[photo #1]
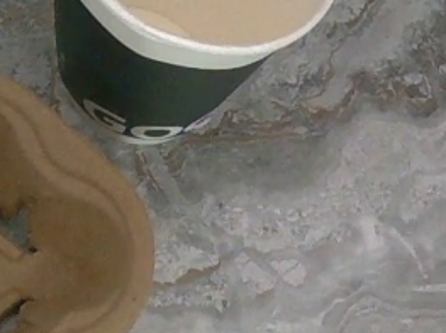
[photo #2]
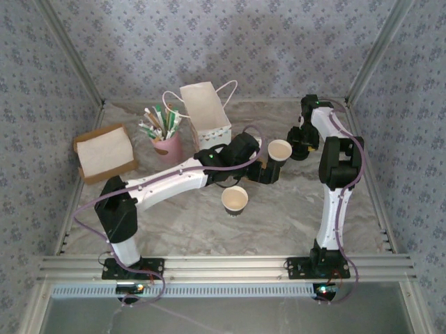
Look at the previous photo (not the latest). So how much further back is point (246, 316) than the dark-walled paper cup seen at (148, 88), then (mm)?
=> 62
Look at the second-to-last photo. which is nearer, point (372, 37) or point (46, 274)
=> point (46, 274)
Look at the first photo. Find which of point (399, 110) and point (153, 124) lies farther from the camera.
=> point (399, 110)
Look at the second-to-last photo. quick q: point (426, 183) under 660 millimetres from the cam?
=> yes
